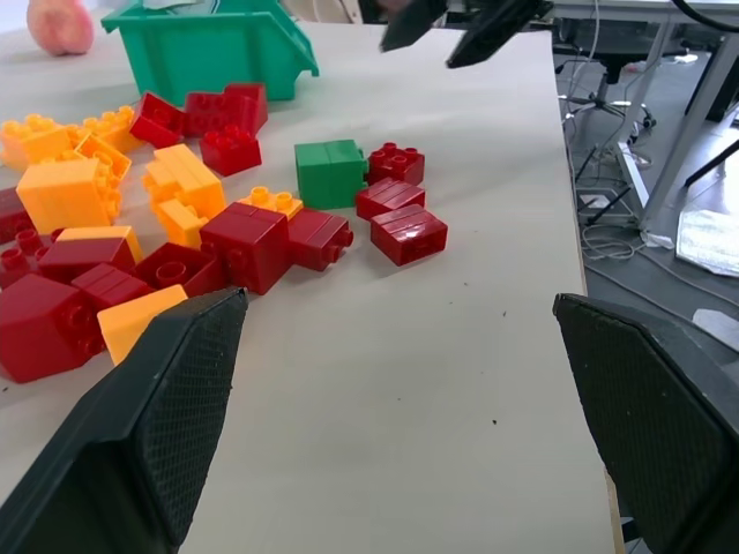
How much is the distance from the spot at pixel (403, 307) to the spot at pixel (112, 142), in cm?

25.8

What distance is the block at (331, 173) from the camera at, in cm? Don't guess: give "absent" if it isn't shown.

26.9

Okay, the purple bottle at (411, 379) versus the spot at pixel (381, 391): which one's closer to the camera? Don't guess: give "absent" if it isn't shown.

absent

